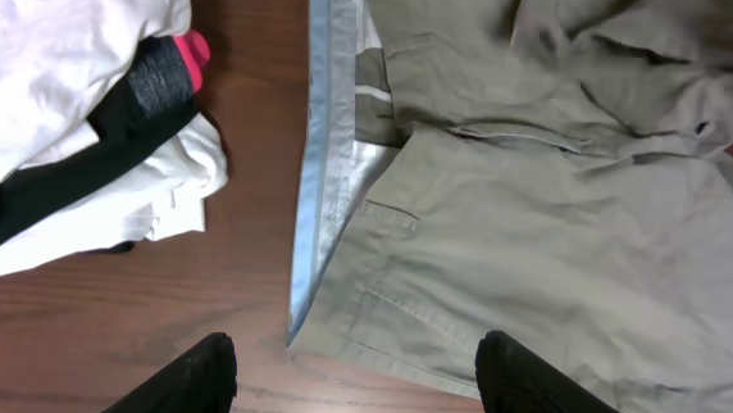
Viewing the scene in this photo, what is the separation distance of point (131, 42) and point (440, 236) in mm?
265

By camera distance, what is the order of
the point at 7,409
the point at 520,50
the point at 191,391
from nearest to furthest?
the point at 191,391 < the point at 7,409 < the point at 520,50

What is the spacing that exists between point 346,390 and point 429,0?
0.352m

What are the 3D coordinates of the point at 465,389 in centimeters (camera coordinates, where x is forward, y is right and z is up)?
(35.1, 8.4, -15.4)

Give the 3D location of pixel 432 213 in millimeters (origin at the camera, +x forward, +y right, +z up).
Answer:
(363, 57, -6)

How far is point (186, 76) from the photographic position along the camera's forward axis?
0.284m

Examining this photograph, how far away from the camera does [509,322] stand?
36.1 centimetres

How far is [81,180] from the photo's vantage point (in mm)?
256

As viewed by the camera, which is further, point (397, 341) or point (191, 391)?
point (397, 341)

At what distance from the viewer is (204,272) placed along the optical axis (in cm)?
33.3

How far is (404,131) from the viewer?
0.367 meters

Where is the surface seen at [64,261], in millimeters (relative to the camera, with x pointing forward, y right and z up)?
(319, -237, -43)

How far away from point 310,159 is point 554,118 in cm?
22.9

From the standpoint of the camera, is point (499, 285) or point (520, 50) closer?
point (499, 285)

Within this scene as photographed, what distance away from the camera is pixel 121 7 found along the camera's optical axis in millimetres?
232

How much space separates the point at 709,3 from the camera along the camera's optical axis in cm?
40.5

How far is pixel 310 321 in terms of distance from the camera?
34.1cm

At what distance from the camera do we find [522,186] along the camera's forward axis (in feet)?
1.237

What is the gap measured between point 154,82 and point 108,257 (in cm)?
14.9

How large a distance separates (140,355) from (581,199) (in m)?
0.399

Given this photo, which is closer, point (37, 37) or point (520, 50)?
point (37, 37)

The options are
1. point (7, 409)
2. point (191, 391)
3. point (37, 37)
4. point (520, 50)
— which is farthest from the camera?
point (520, 50)

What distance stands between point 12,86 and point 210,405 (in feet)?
0.704
